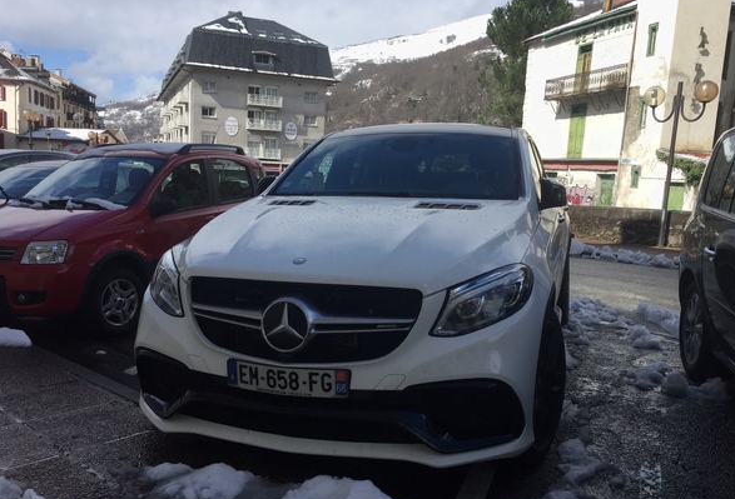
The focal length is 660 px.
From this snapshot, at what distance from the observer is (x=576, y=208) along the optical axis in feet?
53.0

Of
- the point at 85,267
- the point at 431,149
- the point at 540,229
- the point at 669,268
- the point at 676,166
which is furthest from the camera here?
the point at 676,166

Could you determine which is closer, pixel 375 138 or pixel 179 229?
pixel 375 138

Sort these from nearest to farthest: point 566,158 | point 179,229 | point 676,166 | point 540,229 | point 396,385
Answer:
point 396,385 → point 540,229 → point 179,229 → point 676,166 → point 566,158

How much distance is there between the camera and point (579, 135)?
113 ft

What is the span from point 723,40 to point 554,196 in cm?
2951

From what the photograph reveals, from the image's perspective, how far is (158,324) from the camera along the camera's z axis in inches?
118

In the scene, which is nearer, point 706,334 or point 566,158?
point 706,334

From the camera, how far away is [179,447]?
3245 millimetres

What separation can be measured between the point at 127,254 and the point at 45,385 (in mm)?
1490

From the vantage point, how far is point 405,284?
102 inches

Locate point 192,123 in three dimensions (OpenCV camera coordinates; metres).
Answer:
(-15.09, -10.89, 56.57)

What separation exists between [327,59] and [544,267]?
63647 millimetres

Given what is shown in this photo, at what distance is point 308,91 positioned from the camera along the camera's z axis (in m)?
62.4

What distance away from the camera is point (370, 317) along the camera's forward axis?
261cm

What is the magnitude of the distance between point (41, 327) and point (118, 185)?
4.59 feet

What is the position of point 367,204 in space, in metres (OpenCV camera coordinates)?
(0.00, -0.25, 3.60)

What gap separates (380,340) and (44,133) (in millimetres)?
70114

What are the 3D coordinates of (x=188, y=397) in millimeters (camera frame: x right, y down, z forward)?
(-773, 638, 2850)

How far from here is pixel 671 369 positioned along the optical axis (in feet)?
15.9

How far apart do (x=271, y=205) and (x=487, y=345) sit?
1693 mm

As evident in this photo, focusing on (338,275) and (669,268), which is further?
(669,268)

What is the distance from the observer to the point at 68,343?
5201 mm
